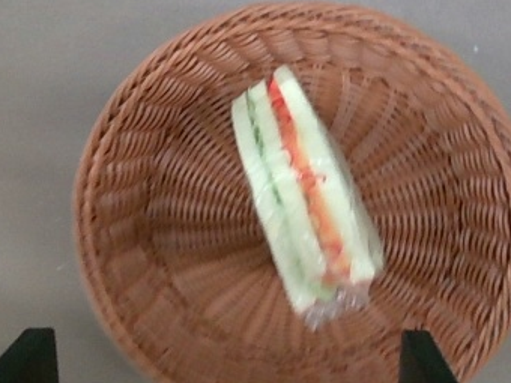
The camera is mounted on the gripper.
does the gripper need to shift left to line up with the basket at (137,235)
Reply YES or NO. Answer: YES
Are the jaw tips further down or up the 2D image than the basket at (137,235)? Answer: down
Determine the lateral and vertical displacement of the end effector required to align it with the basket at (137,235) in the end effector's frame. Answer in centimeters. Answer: 8 centimeters left, 5 centimeters down
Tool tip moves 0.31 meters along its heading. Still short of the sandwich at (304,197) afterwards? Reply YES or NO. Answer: NO
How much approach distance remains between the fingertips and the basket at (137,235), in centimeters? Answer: 25 centimeters
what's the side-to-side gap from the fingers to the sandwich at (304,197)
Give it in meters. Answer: 0.03 meters right
